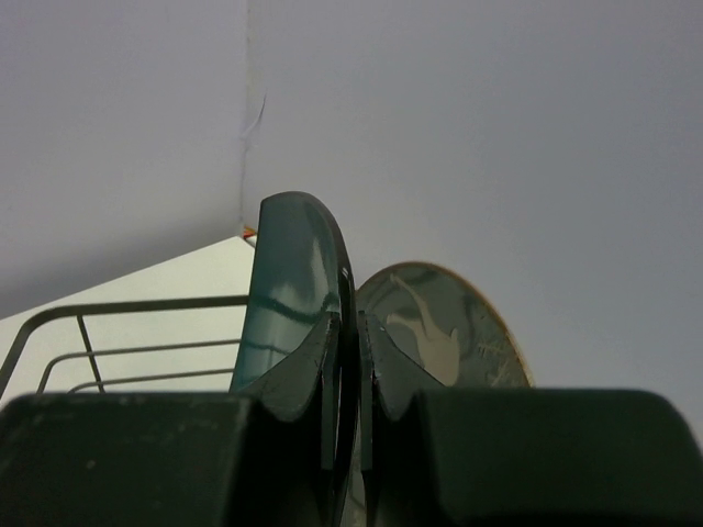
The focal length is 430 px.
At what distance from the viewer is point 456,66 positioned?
0.344 meters

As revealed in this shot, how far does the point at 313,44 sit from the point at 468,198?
225mm

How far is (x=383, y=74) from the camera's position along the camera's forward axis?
1.289 ft

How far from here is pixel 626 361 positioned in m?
0.333

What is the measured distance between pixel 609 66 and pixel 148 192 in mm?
473

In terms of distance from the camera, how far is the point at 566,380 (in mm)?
376

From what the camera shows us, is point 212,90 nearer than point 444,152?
No

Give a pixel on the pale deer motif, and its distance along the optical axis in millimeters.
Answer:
[442, 355], 232 millimeters

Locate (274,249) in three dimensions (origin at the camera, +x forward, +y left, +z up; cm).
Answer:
(23.0, 3.9, 0.6)

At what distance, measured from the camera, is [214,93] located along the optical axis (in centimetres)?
51.2

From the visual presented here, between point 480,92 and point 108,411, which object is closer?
point 108,411

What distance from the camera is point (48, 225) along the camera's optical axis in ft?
1.468

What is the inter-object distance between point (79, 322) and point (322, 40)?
13.15 inches

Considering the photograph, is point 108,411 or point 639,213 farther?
point 639,213

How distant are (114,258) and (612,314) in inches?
20.60

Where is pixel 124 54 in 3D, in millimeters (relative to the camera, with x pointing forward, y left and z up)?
(421, 219, 204)

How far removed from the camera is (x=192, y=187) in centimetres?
55.7

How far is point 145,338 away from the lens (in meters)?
0.421
